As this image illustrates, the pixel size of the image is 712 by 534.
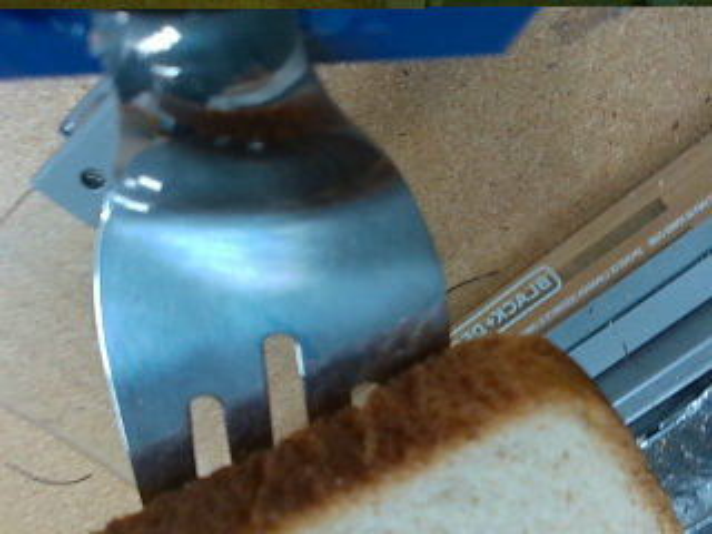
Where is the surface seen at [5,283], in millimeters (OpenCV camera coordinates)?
(-148, 8, 282)

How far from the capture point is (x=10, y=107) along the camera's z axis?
24.9 cm

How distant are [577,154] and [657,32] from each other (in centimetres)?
5.2

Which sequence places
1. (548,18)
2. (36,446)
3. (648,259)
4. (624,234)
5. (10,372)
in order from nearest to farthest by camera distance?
(648,259), (548,18), (624,234), (10,372), (36,446)

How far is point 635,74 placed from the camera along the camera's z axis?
0.861 ft

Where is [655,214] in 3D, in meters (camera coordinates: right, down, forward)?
(0.113, -0.019, 0.268)

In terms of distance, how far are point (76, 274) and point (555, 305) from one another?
0.190m

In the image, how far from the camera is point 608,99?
0.266 m

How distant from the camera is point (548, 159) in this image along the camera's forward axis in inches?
10.89

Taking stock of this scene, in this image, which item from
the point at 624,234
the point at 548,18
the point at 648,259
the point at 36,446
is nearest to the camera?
the point at 648,259

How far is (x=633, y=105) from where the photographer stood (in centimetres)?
26.9

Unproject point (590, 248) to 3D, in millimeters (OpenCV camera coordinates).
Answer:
(92, -7, 281)

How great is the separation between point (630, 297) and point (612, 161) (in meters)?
0.074

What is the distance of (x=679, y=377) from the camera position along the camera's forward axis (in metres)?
0.227

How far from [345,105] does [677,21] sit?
0.416ft

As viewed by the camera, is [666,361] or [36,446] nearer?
[666,361]

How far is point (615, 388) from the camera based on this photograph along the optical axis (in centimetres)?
23.3

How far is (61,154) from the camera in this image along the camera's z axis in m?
0.191

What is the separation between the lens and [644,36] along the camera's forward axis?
25.6 cm

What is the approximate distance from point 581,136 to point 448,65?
6.3cm

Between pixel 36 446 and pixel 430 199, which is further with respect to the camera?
pixel 36 446

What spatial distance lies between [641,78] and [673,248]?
77mm
